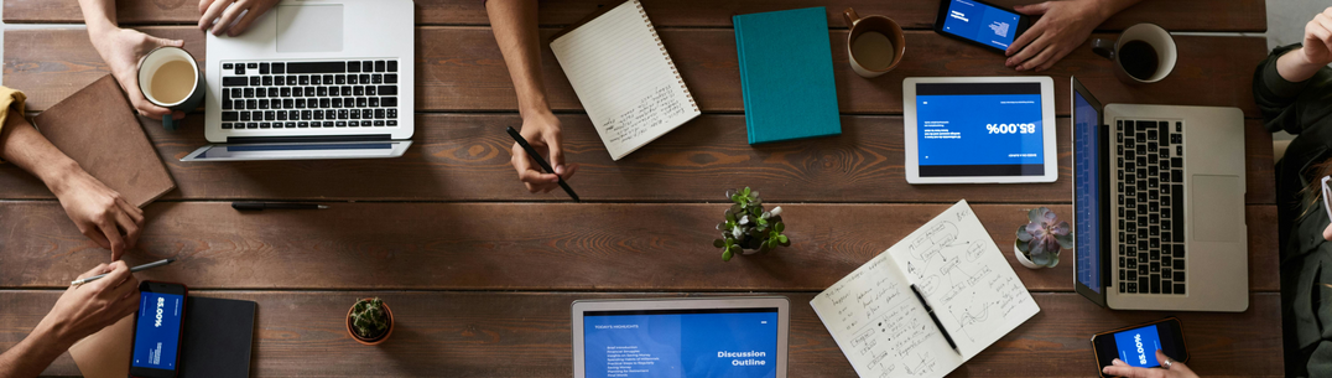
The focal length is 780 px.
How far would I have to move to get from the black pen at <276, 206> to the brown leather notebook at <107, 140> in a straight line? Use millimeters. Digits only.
281
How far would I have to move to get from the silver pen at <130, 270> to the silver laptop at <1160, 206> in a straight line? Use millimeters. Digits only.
1556
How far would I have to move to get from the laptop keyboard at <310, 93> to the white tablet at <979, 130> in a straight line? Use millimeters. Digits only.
1039
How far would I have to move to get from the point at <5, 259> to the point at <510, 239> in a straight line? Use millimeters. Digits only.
767
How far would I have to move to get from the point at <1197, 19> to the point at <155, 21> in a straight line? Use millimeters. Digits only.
1666
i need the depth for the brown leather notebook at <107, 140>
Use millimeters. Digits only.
1193
